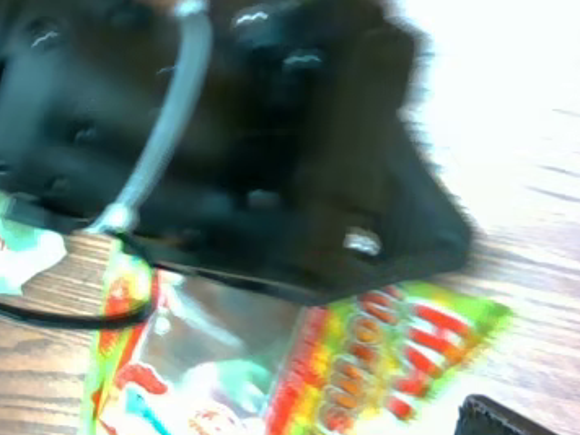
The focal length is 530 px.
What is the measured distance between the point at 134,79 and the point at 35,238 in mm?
170

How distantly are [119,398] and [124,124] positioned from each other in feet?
0.720

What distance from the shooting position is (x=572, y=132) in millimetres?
232

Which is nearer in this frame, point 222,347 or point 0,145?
point 0,145

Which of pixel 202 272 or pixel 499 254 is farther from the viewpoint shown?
pixel 499 254

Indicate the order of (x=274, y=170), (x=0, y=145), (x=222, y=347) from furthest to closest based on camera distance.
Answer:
(x=222, y=347), (x=274, y=170), (x=0, y=145)

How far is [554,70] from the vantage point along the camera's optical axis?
229 millimetres

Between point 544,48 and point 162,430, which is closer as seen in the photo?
point 544,48

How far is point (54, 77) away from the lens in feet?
0.309

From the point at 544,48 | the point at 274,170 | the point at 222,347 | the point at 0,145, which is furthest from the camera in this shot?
the point at 222,347

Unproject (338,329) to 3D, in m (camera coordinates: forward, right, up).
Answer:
(0.234, 0.020, -0.048)

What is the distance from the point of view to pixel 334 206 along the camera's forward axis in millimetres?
109

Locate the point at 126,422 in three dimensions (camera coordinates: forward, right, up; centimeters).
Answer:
(28.0, -9.1, -11.4)

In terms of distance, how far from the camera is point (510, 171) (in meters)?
0.237

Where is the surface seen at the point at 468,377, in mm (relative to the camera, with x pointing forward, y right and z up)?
(254, 79, -72)

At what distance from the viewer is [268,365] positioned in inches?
10.38

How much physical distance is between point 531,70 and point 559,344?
116 millimetres

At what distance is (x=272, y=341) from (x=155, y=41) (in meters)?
0.183

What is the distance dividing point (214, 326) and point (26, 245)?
0.101 metres

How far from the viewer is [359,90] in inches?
4.29

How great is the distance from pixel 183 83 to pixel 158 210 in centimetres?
2.8

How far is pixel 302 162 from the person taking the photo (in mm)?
111

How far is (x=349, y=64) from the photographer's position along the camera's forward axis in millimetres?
109
